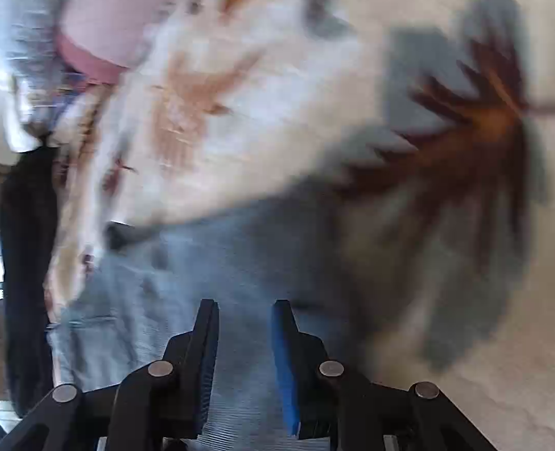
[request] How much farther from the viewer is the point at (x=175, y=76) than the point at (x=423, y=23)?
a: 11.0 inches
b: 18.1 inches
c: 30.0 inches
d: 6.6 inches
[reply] d
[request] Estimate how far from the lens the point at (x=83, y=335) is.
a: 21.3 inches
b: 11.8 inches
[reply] b
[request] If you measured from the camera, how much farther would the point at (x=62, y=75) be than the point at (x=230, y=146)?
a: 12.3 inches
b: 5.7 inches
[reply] a
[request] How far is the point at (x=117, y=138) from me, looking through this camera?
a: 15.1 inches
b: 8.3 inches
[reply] a
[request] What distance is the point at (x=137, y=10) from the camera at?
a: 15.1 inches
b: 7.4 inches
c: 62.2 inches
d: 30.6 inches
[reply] a
